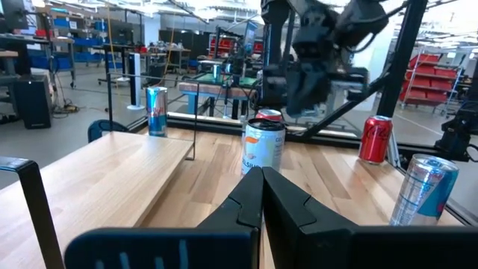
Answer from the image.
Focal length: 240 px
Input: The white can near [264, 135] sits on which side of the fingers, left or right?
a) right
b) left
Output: a)
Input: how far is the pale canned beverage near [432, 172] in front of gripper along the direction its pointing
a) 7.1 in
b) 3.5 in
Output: a)
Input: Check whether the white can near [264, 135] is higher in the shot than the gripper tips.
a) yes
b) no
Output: a)
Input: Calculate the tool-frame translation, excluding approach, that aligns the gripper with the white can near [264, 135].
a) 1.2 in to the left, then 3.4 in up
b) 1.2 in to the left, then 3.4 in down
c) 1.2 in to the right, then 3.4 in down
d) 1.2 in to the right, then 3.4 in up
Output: c)
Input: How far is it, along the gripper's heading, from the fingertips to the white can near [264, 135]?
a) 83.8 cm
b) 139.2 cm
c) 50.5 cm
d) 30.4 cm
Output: d)
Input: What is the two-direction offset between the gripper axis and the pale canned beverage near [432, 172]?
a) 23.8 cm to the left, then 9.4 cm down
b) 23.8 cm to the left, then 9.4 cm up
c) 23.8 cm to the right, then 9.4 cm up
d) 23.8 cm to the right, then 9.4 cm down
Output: d)
